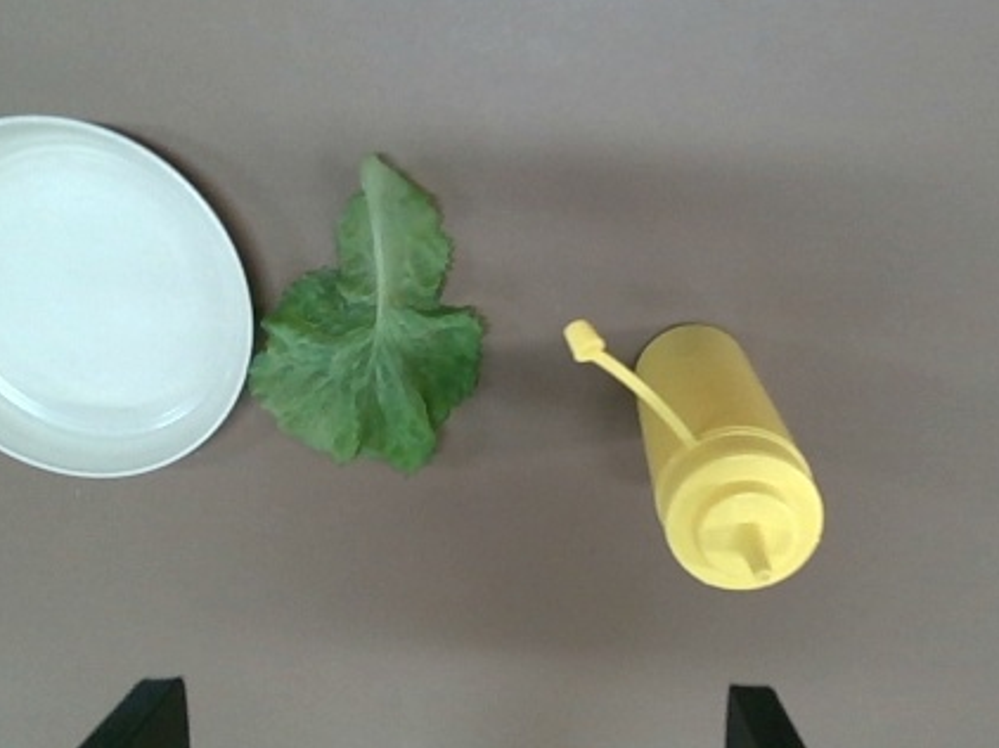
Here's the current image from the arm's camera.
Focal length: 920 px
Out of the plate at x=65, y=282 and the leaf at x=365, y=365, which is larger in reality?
The plate.
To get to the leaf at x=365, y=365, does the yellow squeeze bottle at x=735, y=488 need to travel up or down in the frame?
Up.
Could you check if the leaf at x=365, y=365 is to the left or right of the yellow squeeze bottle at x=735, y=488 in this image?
Left.
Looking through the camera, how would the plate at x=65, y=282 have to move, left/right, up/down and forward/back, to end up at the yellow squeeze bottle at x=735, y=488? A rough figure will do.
Right 33 centimeters, down 9 centimeters, back 15 centimeters.
